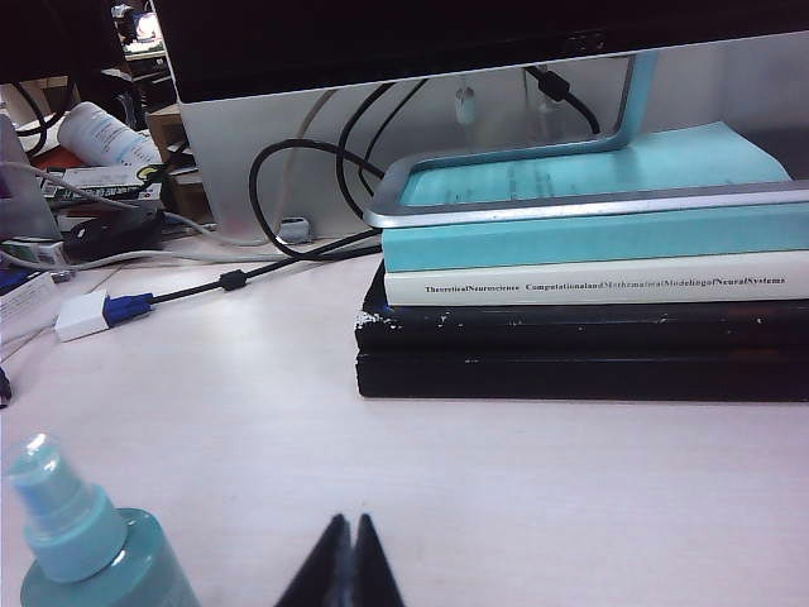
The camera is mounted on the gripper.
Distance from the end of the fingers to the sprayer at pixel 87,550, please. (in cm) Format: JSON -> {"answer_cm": 12.5}
